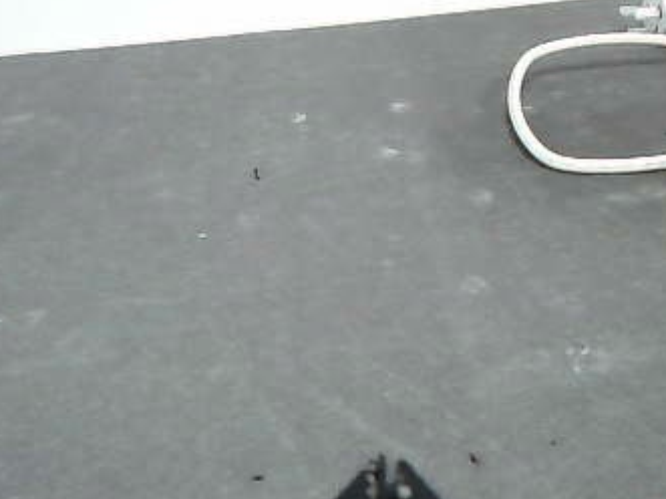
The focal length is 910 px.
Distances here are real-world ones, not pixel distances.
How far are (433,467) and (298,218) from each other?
0.648 feet

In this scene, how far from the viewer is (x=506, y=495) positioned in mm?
290

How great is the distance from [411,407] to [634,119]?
0.292 meters

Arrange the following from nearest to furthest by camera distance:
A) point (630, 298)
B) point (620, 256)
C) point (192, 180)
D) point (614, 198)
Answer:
point (630, 298)
point (620, 256)
point (614, 198)
point (192, 180)

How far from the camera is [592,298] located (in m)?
0.382

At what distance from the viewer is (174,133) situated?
0.587 m

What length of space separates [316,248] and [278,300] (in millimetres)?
48

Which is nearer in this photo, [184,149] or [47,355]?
[47,355]

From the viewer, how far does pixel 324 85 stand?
0.638 m

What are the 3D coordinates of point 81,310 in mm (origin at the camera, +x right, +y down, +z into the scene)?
(-112, 28, 413)

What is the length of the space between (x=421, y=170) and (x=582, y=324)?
0.169 metres

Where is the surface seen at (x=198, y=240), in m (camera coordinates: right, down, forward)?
(-0.067, -0.004, 0.461)

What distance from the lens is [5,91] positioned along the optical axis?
680 millimetres

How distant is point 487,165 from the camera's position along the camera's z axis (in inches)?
19.91

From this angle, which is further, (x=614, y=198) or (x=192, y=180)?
(x=192, y=180)

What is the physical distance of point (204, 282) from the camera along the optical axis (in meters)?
0.425

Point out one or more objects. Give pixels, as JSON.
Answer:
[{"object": "cord", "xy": [614, 105]}]

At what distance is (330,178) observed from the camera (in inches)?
20.11
